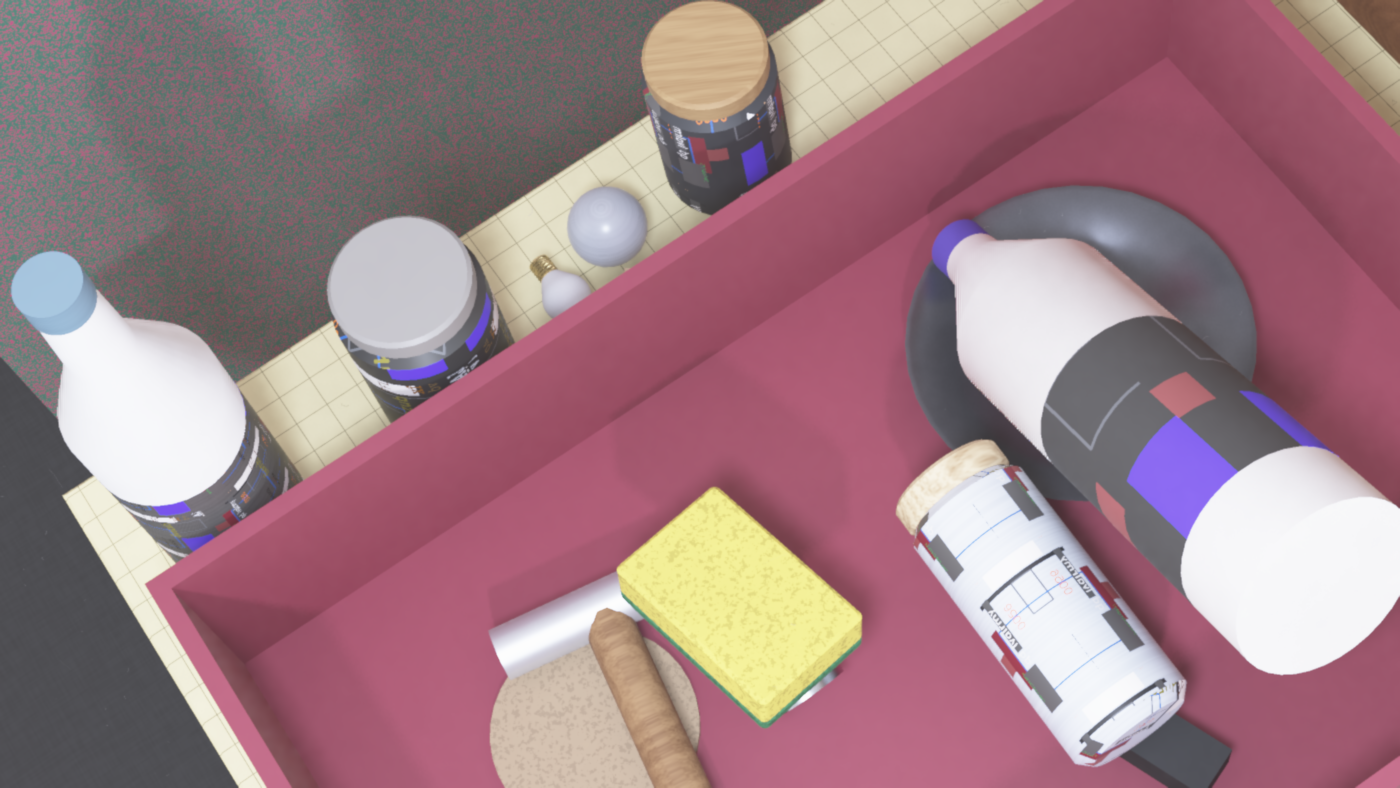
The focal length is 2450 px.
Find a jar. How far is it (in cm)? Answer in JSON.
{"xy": [1040, 603], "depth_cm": 110.9}
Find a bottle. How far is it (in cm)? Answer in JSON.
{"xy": [1175, 448], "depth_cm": 104.0}
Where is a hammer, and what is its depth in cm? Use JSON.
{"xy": [620, 668], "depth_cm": 118.1}
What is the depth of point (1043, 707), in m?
1.112
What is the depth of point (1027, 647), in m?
1.110
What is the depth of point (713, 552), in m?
1.128
